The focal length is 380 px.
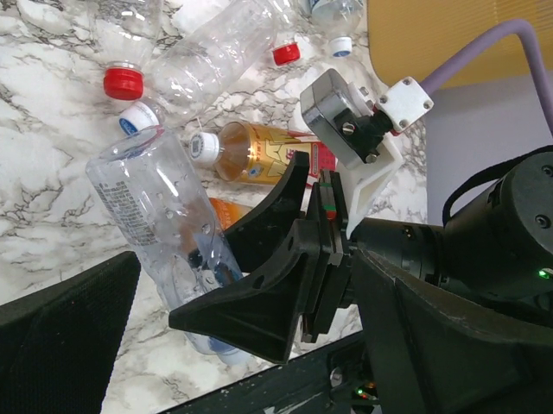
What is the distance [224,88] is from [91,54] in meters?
0.131

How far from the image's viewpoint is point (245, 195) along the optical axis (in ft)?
1.486

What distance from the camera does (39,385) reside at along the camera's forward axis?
7.8 cm

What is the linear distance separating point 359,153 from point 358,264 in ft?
0.198

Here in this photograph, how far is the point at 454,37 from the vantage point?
1.830 ft

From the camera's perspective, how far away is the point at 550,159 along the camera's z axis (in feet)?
0.563

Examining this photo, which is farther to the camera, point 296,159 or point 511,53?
point 511,53

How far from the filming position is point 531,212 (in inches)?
6.28

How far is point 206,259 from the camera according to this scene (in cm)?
22.6

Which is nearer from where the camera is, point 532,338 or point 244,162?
point 532,338

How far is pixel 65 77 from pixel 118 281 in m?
0.265

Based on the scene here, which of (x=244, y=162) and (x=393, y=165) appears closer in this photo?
(x=393, y=165)

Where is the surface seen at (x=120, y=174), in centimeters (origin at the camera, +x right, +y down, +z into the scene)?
(-8.2, -1.7, 19.3)

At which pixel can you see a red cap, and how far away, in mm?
[123,84], 306 mm

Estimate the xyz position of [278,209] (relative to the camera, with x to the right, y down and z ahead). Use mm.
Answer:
(1, 2, 257)

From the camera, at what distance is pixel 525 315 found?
211 millimetres

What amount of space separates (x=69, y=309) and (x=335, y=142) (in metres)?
0.134

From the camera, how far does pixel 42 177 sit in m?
0.299
